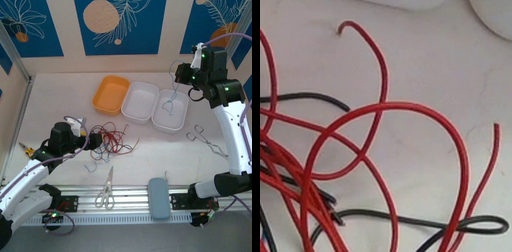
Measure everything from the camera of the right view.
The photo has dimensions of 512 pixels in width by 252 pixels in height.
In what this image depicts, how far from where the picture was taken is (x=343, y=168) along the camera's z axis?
291 mm

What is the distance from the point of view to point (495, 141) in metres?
0.357

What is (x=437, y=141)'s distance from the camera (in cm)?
33.7

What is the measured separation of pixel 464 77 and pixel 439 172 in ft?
0.273

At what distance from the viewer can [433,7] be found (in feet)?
1.211

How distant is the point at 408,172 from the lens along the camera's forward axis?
315 mm

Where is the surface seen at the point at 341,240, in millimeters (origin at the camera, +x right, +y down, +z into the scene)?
(-23, 58, 262)

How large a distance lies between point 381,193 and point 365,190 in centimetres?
1.0

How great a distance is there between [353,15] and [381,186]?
0.127 meters

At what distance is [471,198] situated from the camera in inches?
13.11

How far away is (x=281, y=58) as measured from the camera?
0.973ft

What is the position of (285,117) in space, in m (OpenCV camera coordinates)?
(-0.053, -0.005, 0.267)

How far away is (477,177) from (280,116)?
0.144 meters

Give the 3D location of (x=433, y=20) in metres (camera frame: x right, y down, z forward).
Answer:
(0.034, -0.079, 0.383)

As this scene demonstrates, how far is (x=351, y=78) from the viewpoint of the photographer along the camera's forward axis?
0.319 m

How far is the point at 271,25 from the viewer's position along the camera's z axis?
0.302m
